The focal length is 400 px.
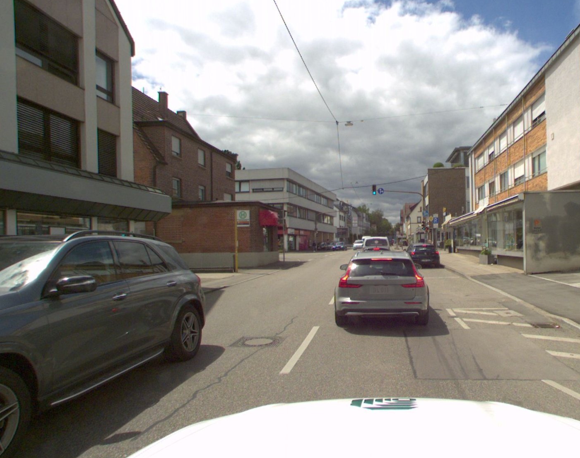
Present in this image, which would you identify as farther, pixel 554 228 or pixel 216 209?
pixel 216 209

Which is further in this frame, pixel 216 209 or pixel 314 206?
pixel 314 206

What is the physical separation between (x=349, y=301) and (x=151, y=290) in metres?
3.31

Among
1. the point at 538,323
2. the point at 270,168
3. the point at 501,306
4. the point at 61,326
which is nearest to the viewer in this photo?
the point at 61,326

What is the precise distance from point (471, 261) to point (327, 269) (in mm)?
9144

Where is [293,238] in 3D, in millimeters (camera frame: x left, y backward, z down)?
(-1094, -66422, 1578)

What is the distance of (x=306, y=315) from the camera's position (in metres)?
9.20

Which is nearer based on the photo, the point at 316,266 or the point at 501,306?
the point at 501,306

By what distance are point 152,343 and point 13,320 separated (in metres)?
1.75

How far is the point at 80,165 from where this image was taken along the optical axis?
55.0ft

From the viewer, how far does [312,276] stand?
63.7 feet

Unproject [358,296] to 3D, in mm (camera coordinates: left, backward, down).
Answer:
(-1276, -7176, 1222)

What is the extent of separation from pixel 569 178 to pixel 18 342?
63.7 ft

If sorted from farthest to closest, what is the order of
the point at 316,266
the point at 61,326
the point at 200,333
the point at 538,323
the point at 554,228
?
the point at 316,266
the point at 554,228
the point at 538,323
the point at 200,333
the point at 61,326

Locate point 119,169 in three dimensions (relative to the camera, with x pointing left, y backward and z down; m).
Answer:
(6.69, -18.59, -2.38)

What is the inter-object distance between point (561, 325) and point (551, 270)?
31.6ft

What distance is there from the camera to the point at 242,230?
27.4m

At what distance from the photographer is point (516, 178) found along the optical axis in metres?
24.0

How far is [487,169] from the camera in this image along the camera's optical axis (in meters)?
30.8

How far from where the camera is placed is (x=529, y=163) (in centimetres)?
2142

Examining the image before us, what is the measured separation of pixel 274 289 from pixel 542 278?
32.6 ft

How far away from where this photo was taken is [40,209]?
13.9 meters

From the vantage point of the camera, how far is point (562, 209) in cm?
1462
